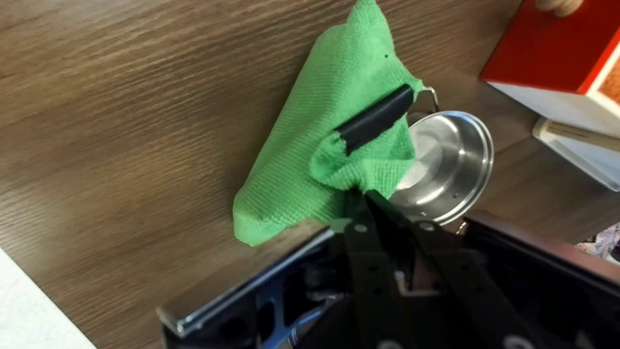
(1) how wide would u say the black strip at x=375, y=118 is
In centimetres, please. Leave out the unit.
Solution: 1.4
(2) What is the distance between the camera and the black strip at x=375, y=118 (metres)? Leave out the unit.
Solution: 0.167
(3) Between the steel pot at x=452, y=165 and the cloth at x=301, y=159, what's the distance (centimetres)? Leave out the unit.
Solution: 17.9
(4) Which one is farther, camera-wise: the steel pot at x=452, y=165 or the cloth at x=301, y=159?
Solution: steel pot
